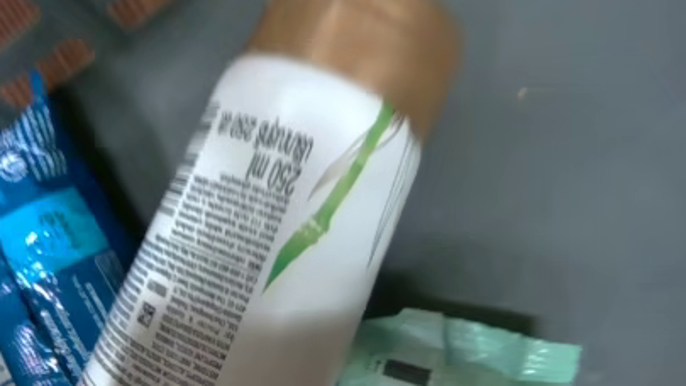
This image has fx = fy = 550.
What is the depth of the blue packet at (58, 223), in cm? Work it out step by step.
Real span ≈ 2.9 cm
Edge pixels: (3, 255), (105, 198)
Apparent span = √((105 - 3)² + (255 - 198)²) = 117 px
Distance = focal length × real span / apparent span = 550 × 2.9 / 117 = 13.6 cm
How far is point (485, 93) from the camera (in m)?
0.158
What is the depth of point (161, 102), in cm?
16.7
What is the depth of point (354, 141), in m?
0.109
